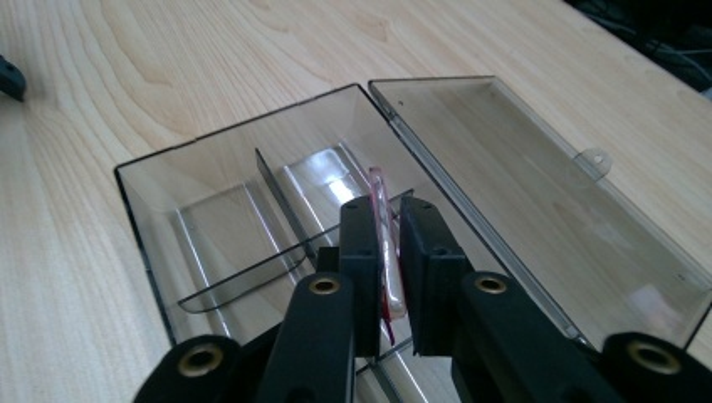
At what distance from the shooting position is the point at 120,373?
0.156 m

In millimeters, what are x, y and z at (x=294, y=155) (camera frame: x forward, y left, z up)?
(215, 36, 27)

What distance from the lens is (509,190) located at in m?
0.221

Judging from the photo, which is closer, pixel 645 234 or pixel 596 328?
pixel 596 328

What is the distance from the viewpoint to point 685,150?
0.251m

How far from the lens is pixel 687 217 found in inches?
8.75

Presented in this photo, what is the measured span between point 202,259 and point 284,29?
19.5 cm

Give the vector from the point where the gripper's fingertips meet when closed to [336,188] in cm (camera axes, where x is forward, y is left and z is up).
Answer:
(9.9, 2.0, 1.4)

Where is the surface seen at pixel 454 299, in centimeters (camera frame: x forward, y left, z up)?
(7.5, -2.0, -2.0)

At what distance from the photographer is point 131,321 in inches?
6.58

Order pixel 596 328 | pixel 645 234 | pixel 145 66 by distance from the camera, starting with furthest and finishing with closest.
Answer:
pixel 145 66 → pixel 645 234 → pixel 596 328

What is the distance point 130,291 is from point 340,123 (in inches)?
5.48

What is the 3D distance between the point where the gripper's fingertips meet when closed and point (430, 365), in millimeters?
91

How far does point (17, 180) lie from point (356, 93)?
7.58 inches

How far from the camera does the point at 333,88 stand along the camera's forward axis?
0.256 m

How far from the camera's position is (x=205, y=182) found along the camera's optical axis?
19.3 cm

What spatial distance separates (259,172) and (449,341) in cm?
15.9

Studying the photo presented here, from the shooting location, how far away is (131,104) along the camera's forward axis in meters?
0.233

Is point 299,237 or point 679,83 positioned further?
point 679,83

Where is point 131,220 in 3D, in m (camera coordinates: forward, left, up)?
(0.143, 0.088, -0.008)

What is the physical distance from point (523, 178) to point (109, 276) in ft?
0.772

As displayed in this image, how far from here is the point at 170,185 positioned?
7.06 inches

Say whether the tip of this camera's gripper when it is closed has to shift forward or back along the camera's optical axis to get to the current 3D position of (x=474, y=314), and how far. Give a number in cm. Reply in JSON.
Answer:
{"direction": "back", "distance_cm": 5.0}

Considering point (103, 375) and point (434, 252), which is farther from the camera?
point (103, 375)

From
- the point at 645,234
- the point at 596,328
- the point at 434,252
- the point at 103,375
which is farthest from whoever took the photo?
the point at 645,234

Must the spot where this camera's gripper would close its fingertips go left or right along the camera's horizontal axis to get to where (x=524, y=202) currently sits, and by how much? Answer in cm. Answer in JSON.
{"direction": "right", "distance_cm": 9.3}

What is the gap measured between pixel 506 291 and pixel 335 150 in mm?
169
